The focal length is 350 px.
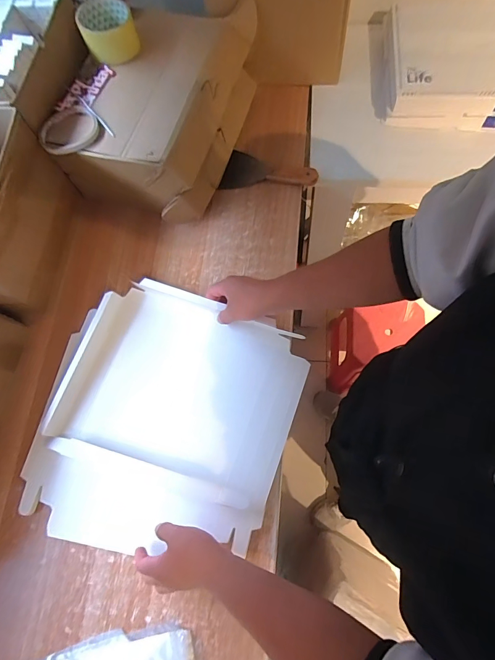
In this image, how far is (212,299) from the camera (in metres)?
0.546

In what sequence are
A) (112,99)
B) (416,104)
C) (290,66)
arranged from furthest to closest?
(290,66)
(416,104)
(112,99)

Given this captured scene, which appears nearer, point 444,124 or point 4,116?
point 4,116

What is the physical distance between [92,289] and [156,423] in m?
0.279

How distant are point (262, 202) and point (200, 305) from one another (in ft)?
0.782

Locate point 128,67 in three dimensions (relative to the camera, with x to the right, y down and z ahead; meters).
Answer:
(-0.189, -0.421, 0.620)

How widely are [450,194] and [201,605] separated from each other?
1.837ft

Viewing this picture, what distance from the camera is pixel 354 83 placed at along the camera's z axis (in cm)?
71.8

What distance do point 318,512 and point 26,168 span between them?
117.9cm

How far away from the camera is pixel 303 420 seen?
49.33 inches

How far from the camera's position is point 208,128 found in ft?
1.997

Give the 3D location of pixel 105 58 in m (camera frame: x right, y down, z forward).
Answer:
(-0.222, -0.426, 0.610)

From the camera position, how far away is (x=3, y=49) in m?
0.566

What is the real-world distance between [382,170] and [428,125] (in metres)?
0.110

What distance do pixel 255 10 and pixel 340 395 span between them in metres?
1.080

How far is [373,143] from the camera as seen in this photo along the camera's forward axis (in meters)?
0.692

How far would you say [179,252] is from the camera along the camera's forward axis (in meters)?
0.633

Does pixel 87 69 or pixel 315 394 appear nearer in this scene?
pixel 87 69

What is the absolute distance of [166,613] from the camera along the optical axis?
44.0cm

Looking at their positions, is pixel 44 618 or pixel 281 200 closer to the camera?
pixel 44 618

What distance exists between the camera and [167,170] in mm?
537

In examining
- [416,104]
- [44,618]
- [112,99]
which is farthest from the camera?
[416,104]

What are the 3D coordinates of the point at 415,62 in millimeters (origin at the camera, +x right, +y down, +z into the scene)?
(308, -479, 654)
